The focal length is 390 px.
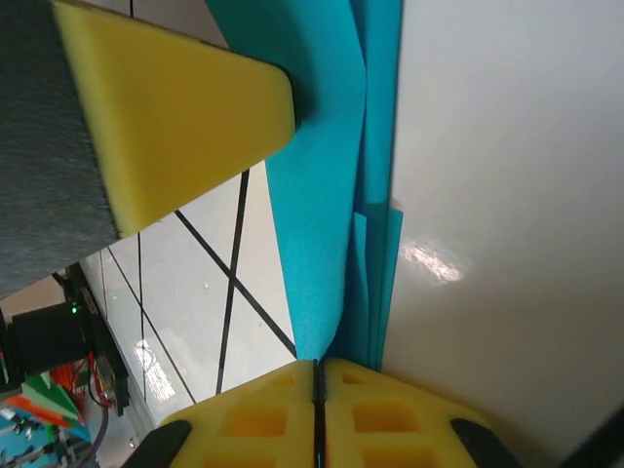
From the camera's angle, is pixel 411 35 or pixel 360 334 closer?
pixel 411 35

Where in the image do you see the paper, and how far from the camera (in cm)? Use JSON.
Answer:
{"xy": [317, 195], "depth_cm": 8.6}

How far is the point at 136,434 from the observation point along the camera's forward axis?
1.129 feet

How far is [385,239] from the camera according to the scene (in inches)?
3.07

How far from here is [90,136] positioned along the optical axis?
0.165 ft

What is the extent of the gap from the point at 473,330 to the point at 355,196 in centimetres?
3.4

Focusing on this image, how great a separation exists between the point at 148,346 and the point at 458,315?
0.24 meters

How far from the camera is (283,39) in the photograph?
80 mm

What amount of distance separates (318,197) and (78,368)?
0.42m

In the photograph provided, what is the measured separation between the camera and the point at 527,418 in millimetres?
64

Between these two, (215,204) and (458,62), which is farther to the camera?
(215,204)

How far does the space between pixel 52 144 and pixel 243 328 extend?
4.01 inches

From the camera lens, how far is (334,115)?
7.6 cm

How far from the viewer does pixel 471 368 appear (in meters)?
0.07

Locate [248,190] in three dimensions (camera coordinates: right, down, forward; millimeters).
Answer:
(-19, -14, 117)

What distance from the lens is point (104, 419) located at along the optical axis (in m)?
0.41

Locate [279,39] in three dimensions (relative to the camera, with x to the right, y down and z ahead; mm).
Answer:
(-7, -42, 81)

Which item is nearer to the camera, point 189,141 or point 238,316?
point 189,141
